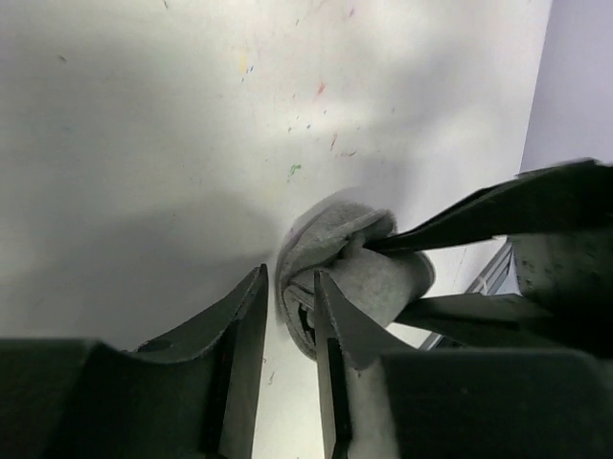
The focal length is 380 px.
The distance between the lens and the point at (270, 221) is 16.5 cm.
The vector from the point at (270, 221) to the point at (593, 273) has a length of 12.1 cm.
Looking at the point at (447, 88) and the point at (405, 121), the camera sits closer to the point at (405, 121).
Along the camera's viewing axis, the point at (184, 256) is 13.4 cm out.
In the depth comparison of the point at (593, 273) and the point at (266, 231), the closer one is the point at (593, 273).
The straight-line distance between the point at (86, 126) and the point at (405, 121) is 19.4 cm.
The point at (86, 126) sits 10.0 cm from the camera.
